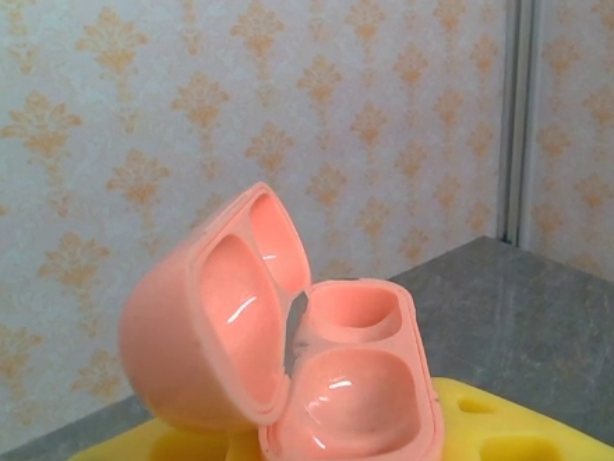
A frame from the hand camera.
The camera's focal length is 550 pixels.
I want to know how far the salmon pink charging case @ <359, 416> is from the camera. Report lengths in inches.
About 2.9 in
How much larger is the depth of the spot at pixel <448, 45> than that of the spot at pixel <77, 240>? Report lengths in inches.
About 7.5 in
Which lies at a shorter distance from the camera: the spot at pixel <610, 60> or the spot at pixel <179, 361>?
The spot at pixel <179, 361>
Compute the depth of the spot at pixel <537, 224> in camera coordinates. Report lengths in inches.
About 33.2 in
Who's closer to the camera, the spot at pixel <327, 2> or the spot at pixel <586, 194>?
The spot at pixel <327, 2>
